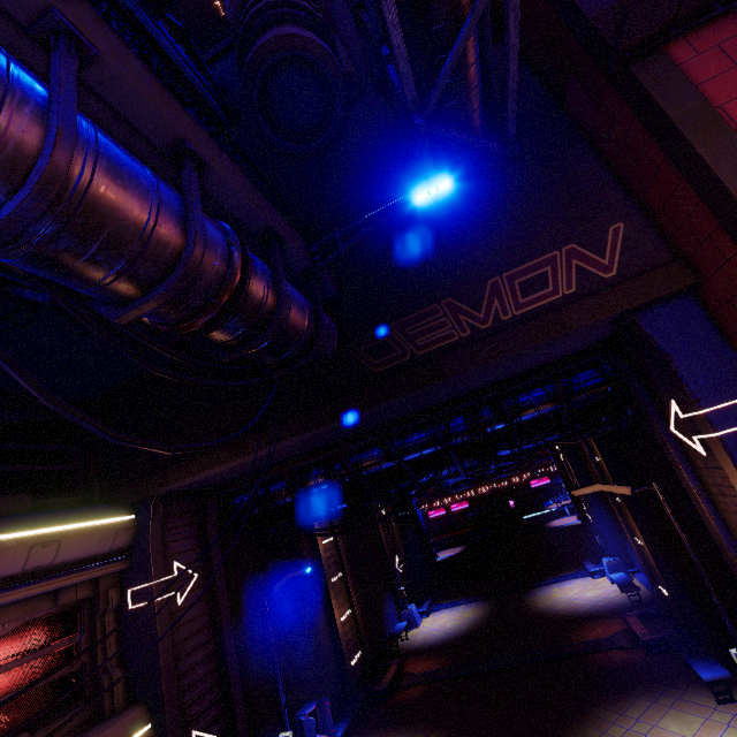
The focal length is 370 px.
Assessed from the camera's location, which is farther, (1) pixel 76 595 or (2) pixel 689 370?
(1) pixel 76 595

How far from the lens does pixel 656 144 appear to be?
628 cm

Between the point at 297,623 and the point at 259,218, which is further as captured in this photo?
the point at 297,623

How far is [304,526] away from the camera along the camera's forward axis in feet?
46.5

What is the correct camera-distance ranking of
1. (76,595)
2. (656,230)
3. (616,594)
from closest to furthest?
(656,230), (76,595), (616,594)

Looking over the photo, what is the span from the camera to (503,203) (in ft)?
27.9

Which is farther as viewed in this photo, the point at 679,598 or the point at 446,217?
the point at 679,598

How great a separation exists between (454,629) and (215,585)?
47.6ft

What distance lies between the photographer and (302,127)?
10.0 m

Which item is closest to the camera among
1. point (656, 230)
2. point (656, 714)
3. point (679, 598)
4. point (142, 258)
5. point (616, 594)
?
point (142, 258)

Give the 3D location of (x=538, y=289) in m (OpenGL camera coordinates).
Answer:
(3.51, 1.63, -7.61)

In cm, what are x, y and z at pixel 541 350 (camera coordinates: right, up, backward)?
(380, 39, -809)

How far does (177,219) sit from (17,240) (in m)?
1.55

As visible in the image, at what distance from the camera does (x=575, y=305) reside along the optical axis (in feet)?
23.5

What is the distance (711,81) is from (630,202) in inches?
83.5

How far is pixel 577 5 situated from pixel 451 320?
5877 mm

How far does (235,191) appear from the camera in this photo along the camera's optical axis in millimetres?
5664

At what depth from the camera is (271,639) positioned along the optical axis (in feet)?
37.6

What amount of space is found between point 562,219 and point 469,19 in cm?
402

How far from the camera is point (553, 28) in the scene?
779cm

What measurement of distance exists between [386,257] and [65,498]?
10365mm

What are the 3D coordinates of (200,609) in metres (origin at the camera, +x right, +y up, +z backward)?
(-4.83, -6.95, -10.62)

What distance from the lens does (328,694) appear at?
14477mm
